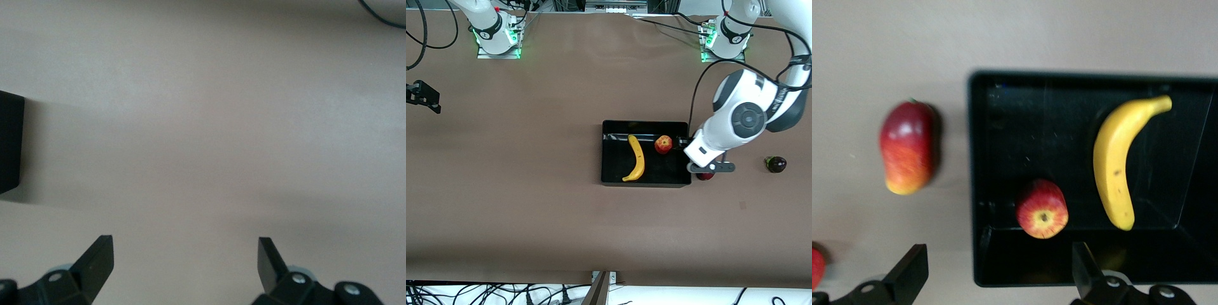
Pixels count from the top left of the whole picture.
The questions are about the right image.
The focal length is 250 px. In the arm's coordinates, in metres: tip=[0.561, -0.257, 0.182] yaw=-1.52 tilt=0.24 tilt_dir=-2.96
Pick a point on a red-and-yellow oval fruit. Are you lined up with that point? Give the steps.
Red-and-yellow oval fruit: pixel (907, 147)
Going straight down, the gripper lands at: (1004, 157)
Error right in the image ≈ -0.106 m
Error up in the image ≈ 0.034 m
Image right, in the arm's axes = (cos(yaw), sin(yaw)) = (cos(-1.52), sin(-1.52)) = (0.051, -0.999)
Image up, in the arm's axes = (-sin(yaw), cos(yaw)) = (0.999, 0.051)
Move = error right × image right + error up × image up = -0.106 × (0.051, -0.999) + 0.034 × (0.999, 0.051) = (0.029, 0.108) m
Goal = tip + move = (0.561, -0.257) + (0.029, 0.108) = (0.590, -0.149) m
Distance to move = √(0.029² + 0.108²) = 0.112 m
Lined up (within 0.02 m)? 0.112 ≥ 0.02, so no
